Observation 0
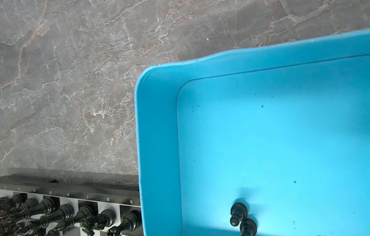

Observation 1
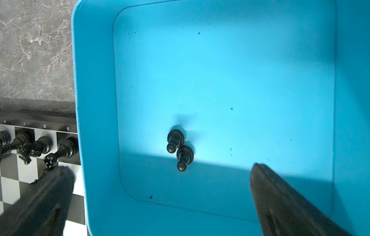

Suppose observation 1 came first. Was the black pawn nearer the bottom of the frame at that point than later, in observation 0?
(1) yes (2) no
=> 2
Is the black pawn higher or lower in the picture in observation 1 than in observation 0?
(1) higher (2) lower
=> 1
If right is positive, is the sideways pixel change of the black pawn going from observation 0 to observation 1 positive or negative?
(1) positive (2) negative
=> 2
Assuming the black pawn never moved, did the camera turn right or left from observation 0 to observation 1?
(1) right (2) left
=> 1
